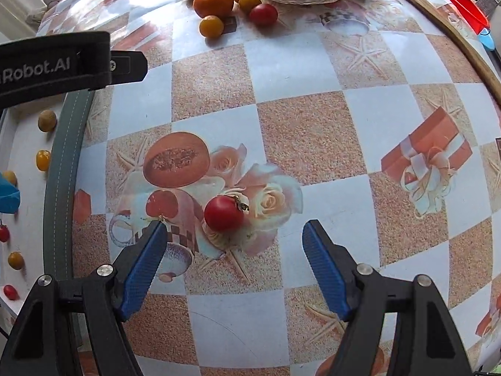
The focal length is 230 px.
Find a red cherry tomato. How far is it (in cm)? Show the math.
Location: (224, 215)
Edge pixels: (204, 217), (240, 209)
Size in pixels = √((240 − 204)² + (217 − 209)²) = 37 px
Real size ≈ 2.2 cm
Depth = focal length × real size / size in pixels = 230 × 2.2 / 37 = 13.7 cm
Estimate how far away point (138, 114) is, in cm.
18.0
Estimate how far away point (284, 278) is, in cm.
12.8
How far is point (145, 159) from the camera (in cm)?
16.7
